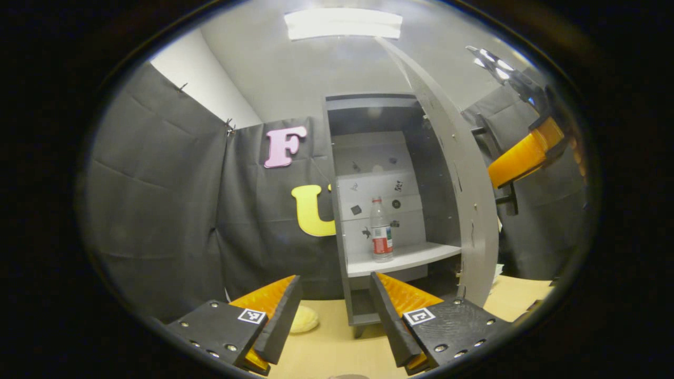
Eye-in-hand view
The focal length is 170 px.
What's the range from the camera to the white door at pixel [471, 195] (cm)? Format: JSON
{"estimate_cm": 32.9}
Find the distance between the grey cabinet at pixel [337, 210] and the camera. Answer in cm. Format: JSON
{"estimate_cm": 42.0}
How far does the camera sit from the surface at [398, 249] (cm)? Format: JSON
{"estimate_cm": 62.2}
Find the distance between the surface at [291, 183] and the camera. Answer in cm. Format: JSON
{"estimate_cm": 93.7}
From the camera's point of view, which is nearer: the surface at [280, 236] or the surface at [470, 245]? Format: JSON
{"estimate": "surface at [470, 245]"}
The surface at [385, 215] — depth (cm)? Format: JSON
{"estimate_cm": 50.2}
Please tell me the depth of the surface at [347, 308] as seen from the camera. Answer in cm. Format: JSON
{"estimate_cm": 36.0}
